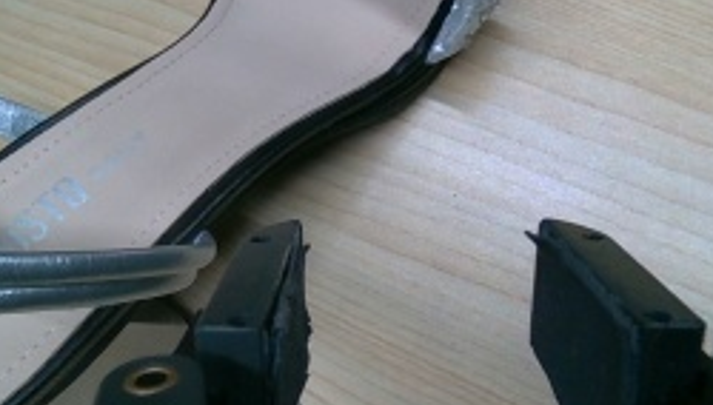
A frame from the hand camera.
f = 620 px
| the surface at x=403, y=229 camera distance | 176 mm. |
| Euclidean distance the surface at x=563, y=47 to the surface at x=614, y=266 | 122 mm. |
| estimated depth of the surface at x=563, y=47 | 189 mm. |
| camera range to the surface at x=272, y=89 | 167 mm. |
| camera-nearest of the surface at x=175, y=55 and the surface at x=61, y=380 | The surface at x=61, y=380. |
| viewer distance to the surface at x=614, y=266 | 84 mm. |
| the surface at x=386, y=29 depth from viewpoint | 181 mm. |
